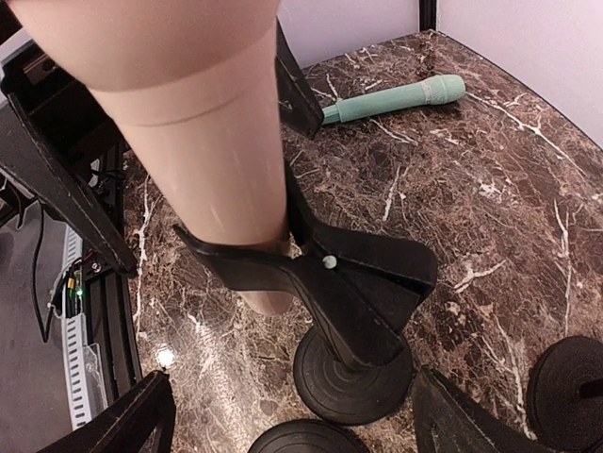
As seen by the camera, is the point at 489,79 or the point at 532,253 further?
the point at 489,79

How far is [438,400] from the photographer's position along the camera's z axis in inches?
2.98

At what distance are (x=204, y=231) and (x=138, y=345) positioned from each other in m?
0.315

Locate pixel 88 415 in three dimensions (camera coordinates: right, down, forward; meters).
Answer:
(-0.245, 0.224, 0.287)

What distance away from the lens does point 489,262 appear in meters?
0.296

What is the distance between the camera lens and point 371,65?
529 millimetres

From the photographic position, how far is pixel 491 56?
50.2 cm

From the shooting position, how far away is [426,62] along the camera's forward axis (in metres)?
0.506

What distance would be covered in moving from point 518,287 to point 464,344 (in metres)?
0.088

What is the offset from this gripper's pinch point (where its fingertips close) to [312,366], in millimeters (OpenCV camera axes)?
(17, 74, 182)

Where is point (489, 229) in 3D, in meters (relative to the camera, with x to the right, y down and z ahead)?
(0.220, 0.003, 0.316)

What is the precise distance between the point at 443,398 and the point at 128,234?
0.452 m

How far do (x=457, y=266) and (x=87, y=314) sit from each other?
18.07 inches

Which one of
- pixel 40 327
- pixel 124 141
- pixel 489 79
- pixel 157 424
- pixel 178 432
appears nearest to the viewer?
pixel 157 424

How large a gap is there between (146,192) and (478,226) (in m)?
0.462

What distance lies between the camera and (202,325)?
329mm

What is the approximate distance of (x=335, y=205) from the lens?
37.8 cm

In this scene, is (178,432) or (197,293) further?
(197,293)

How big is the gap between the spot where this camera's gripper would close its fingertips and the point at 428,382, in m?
0.042

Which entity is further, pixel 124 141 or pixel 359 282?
pixel 124 141

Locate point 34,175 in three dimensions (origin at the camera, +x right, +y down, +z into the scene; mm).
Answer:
(-85, -17, 81)

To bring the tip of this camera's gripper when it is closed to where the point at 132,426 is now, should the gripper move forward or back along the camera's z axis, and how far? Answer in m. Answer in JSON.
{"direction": "back", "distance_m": 0.028}

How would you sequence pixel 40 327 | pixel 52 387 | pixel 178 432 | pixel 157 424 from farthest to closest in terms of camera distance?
pixel 40 327
pixel 52 387
pixel 178 432
pixel 157 424

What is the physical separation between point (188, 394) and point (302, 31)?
0.623 m

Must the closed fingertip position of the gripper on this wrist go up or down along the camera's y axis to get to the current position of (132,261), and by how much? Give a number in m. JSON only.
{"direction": "up", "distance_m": 0.041}

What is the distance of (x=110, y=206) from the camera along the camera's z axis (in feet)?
1.477

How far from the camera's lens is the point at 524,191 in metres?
0.329
